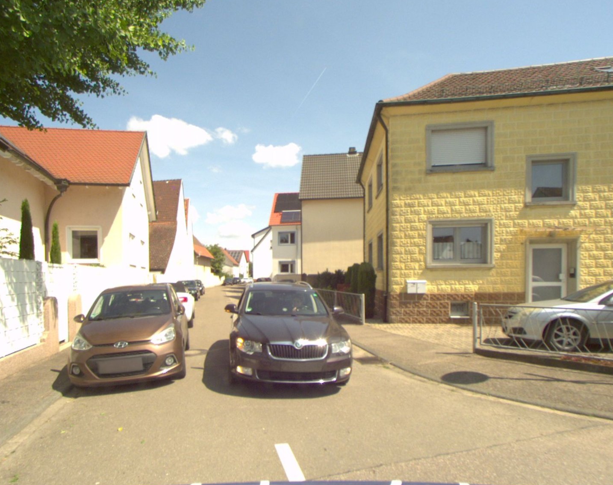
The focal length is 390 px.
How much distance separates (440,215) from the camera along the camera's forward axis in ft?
40.6

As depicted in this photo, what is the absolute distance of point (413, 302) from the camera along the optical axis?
1218cm

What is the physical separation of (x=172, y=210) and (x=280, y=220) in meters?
10.5

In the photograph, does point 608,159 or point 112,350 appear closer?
point 112,350

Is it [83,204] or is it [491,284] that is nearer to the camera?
[491,284]

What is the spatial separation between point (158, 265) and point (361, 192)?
14497 mm

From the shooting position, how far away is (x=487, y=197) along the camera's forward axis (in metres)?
12.3

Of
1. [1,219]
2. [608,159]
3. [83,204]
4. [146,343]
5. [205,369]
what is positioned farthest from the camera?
[83,204]

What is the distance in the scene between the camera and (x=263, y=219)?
38.8m

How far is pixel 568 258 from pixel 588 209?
1432mm

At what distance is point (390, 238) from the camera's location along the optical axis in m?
12.6

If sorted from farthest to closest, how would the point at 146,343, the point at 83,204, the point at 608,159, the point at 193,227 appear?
1. the point at 193,227
2. the point at 83,204
3. the point at 608,159
4. the point at 146,343

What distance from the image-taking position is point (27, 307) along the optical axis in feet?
22.0

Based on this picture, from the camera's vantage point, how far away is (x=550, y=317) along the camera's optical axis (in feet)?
22.5

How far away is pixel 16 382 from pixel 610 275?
48.4 ft

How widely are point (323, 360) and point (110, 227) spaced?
12244 mm

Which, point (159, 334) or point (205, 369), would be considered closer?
point (159, 334)

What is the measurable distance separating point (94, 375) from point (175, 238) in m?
26.7

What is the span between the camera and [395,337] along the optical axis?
1068 centimetres

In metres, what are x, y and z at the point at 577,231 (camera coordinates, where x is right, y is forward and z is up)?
(7.56, 12.08, 0.22)

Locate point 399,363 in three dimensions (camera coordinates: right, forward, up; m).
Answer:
(1.82, 7.83, -2.44)

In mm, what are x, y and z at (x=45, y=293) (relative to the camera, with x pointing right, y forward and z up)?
(-5708, 7834, -1107)

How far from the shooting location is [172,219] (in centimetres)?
3286
